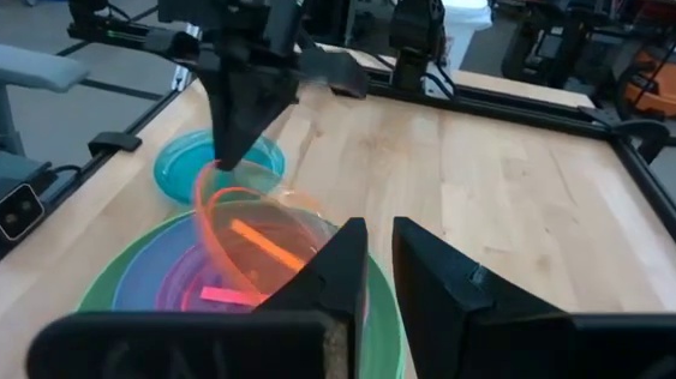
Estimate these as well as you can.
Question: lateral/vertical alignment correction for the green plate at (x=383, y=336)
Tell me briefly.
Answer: Shift 1.0 inches right and 7.0 inches down.

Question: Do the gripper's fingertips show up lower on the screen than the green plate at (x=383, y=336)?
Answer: No.

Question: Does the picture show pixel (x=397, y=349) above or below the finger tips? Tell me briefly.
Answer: In the picture, pixel (x=397, y=349) is below the finger tips.

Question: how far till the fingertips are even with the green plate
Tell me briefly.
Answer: 5.6 inches from the fingertips.

